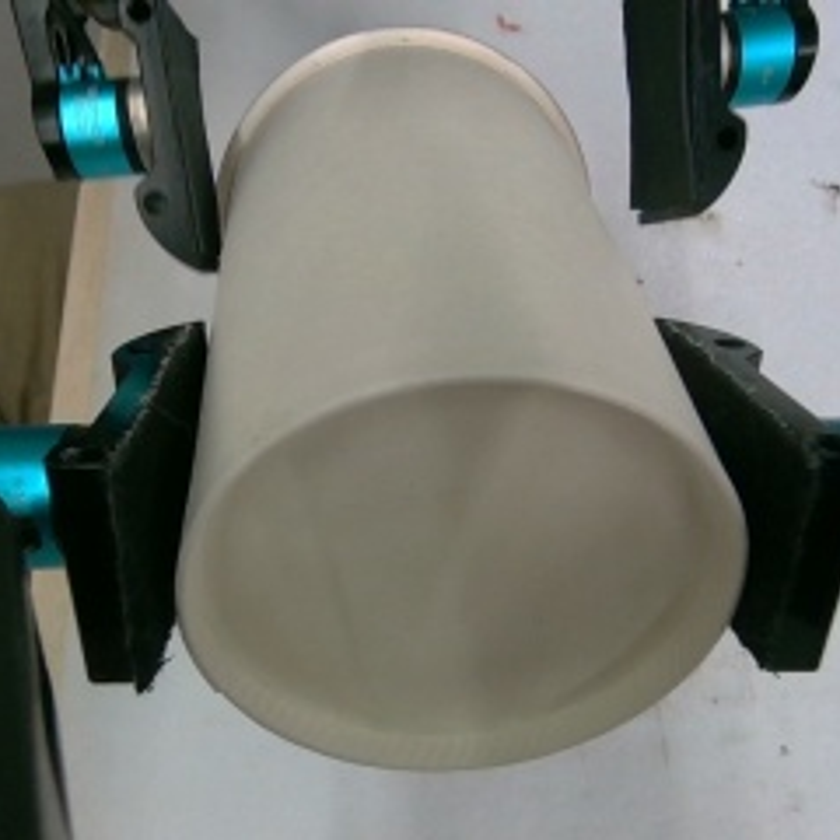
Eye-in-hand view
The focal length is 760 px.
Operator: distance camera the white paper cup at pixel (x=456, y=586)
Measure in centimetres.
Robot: Around 8 centimetres.
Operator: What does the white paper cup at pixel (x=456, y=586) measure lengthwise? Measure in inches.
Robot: About 4 inches, I think.
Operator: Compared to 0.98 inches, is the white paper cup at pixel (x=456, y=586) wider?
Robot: Yes
